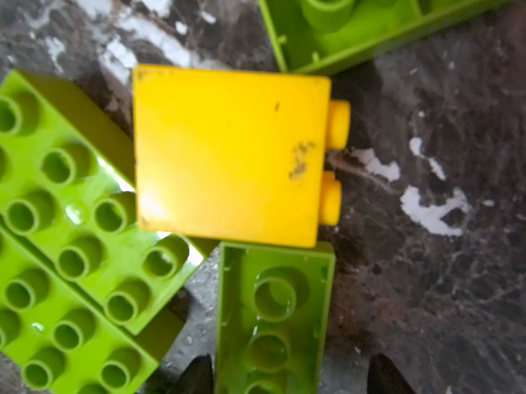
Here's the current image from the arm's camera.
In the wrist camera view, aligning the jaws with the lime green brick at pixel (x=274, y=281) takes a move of 0.4 centimeters left and 2.7 centimeters up.
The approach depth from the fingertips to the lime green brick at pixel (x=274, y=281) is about 0.7 centimeters.
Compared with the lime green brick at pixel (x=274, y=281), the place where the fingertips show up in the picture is lower.
